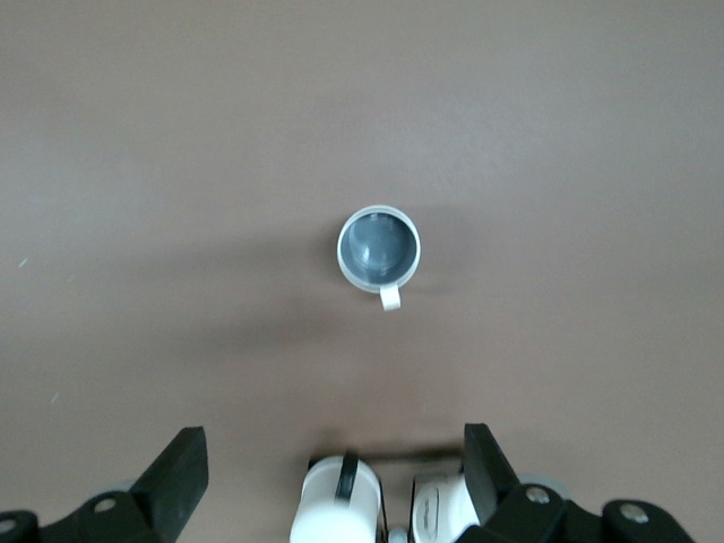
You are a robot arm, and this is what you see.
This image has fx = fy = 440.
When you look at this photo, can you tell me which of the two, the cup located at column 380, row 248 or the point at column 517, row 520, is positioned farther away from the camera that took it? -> The cup located at column 380, row 248 is the farther one.
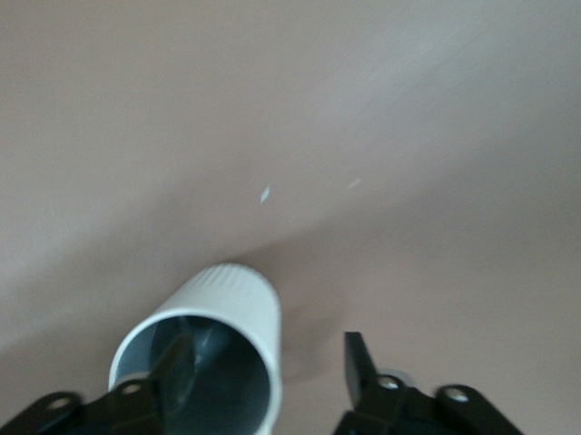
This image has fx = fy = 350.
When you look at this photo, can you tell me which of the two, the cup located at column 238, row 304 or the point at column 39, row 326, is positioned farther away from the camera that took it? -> The point at column 39, row 326 is the farther one.
